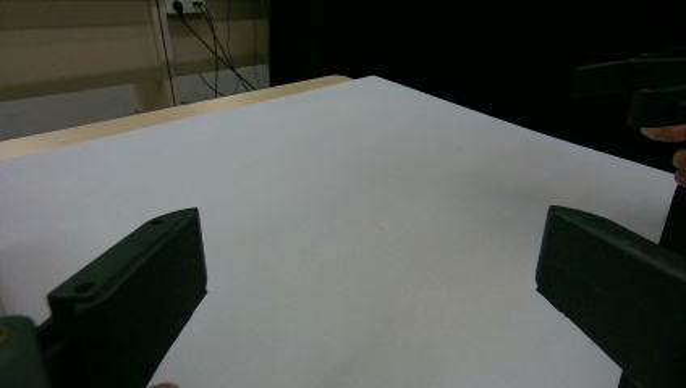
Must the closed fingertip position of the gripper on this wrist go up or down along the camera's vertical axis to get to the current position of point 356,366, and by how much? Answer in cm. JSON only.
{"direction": "down", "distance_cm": 9.5}

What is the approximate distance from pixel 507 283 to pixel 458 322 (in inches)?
2.37

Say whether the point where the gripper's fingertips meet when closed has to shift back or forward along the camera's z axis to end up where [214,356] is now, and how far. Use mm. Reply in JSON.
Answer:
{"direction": "forward", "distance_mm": 95}

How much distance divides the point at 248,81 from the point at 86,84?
0.702 meters

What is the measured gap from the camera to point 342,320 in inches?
9.24

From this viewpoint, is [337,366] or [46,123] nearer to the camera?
[337,366]

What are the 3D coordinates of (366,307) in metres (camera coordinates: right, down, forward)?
(0.016, 0.079, 0.245)

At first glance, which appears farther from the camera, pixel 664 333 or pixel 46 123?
pixel 46 123

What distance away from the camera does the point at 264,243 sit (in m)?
0.292

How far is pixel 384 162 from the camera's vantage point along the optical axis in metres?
0.421

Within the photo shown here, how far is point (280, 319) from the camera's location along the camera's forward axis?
0.766 ft

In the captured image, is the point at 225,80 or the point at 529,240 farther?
the point at 225,80

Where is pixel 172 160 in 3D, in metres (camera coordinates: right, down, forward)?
(-0.190, -0.037, 0.390)

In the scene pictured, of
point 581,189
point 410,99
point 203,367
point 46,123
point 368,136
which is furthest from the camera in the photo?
point 46,123

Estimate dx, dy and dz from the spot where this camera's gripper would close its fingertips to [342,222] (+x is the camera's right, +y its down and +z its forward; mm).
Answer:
(-10, 18, 209)

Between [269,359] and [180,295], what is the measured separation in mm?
153

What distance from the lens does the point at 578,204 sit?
37.0 centimetres

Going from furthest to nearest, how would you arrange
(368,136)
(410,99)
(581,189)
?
1. (410,99)
2. (368,136)
3. (581,189)

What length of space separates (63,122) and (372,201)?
1701 mm

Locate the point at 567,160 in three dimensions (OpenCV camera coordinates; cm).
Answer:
(29.3, -4.4, 45.6)

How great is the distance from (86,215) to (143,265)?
29.9 cm

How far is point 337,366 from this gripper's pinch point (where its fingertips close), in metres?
0.135

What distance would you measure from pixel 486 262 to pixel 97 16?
1.686m

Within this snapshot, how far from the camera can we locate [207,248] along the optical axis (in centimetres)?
28.3

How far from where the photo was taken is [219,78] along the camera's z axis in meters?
1.753

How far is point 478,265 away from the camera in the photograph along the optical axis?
28.6 cm

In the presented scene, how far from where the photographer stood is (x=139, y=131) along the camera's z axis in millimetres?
444
